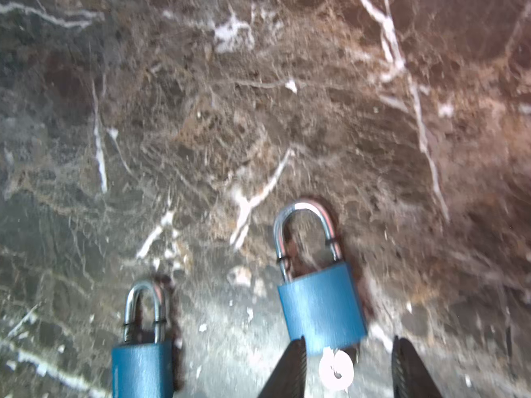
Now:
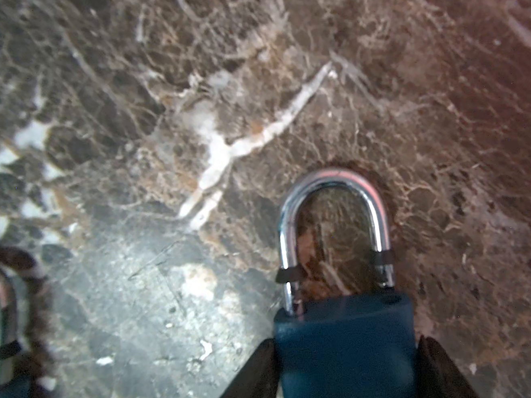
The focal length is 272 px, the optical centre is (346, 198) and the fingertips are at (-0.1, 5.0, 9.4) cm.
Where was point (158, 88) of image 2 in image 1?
[215, 183]
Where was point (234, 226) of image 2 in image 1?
[256, 243]
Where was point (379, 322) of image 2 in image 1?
[328, 276]
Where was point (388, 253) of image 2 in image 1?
[333, 240]
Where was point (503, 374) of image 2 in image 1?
[432, 310]
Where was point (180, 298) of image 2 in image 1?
[235, 287]
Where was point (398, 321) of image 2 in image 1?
[341, 272]
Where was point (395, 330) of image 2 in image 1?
[338, 279]
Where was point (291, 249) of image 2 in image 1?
[282, 247]
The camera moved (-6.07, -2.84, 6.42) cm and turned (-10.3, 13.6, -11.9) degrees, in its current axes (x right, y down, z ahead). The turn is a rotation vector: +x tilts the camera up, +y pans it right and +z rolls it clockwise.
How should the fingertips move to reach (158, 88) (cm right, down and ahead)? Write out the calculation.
In image 1: (215, 183)
Lens distortion: small
With the camera's turn undone = (215, 183) rotated by (10.3, -13.6, 11.9) degrees = (129, 86)
Parallax in x = 129 − 158 = -29 px
Pixels from centre = 129 − 346 = -217 px
Depth = (focal length × move right − pixels from centre × move ahead) / parallax = (272 × (-6.07) − (-217) × 6.42) / (-29) = (-1651.04 − (-1393.14)) / (-29) = -257.9 / (-29) = 8.9 cm
Right of the camera ≈ -6.2 cm
Down from the camera ≈ -3.4 cm
From the fingertips = (right, down, depth) − fingertips = (-6.2, -3.4, 8.9) − (-0.1, 5.0, 9.4) = (-6.1, -8.4, -0.5) cm
Is that point where the fingertips would close? no
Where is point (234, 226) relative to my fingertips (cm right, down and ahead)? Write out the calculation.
In image 1: (256, 243)
Lens distortion: small
With the camera's turn undone = (256, 243) rotated by (10.3, -13.6, 11.9) degrees = (175, 167)
Parallax in x = 175 − 234 = -59 px
Pixels from centre = 175 − 346 = -171 px
Depth = (focal length × move right − pixels from centre × move ahead) / parallax = (272 × (-6.07) − (-171) × 6.42) / (-59) = (-1651.04 − (-1097.82)) / (-59) = -553.22 / (-59) = 9.4 cm
Right of the camera = (x − centre x) × depth / focal length = (234 − 346) × 9.4 / 272 = -3.9 cm
Down from the camera = (y − centre y) × depth / focal length = (226 − 198) × 9.4 / 272 = 1.0 cm
From the fingertips = (right, down, depth) − fingertips = (-3.9, 1.0, 9.4) − (-0.1, 5.0, 9.4) = (-3.8, -4.0, 0.0) cm
Is that point where the fingertips would close? no
